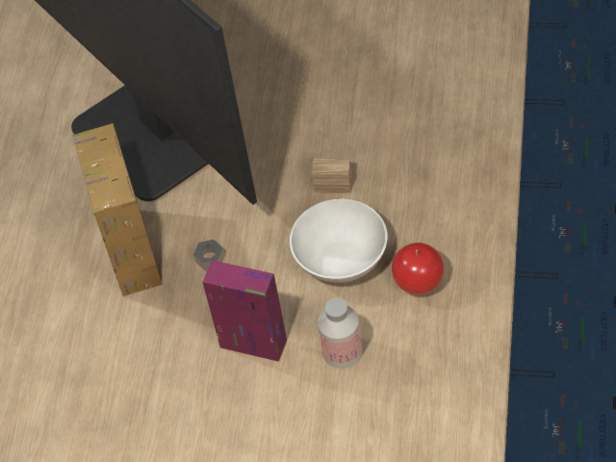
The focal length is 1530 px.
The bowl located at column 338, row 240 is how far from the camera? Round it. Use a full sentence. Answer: The range from the camera to the bowl located at column 338, row 240 is 2.2 m.
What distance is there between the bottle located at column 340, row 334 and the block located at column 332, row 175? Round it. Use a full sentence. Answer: Between the bottle located at column 340, row 334 and the block located at column 332, row 175, the distance is 0.3 m.
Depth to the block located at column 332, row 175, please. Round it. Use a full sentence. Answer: Measured from the camera, the block located at column 332, row 175 is 2.3 m away.
